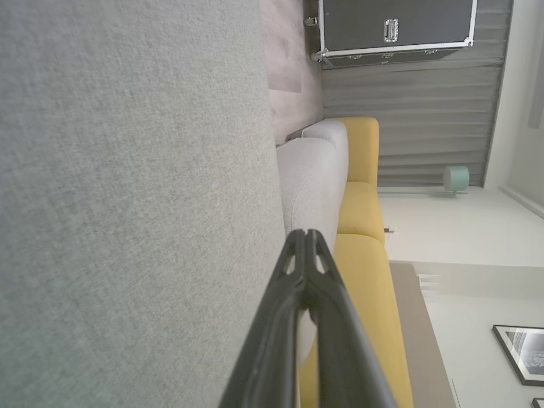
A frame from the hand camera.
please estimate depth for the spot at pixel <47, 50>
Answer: 0.10 m
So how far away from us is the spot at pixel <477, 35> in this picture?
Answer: 2.81 m
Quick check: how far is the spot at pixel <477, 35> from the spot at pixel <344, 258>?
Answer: 3.15 m
